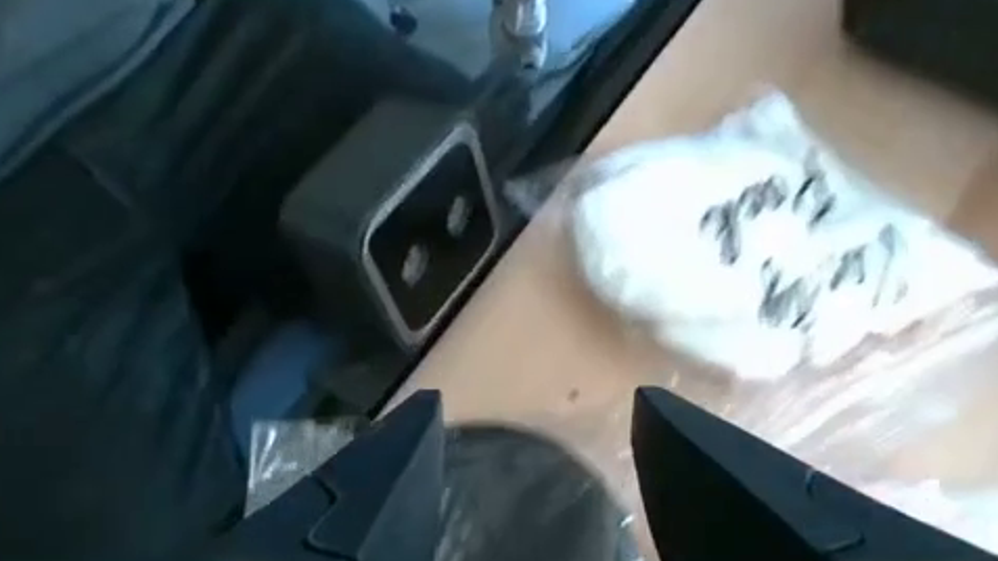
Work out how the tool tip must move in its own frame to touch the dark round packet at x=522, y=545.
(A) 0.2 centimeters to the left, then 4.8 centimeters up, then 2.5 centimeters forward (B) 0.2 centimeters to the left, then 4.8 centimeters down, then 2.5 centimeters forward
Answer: (B) 0.2 centimeters to the left, then 4.8 centimeters down, then 2.5 centimeters forward
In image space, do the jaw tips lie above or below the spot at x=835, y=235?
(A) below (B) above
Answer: (A) below
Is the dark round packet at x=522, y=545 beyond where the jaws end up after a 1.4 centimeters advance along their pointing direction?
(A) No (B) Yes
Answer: (B) Yes
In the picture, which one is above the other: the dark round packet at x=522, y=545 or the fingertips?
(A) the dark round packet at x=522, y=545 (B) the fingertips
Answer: (B) the fingertips
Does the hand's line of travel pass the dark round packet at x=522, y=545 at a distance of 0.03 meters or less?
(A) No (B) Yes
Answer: (A) No
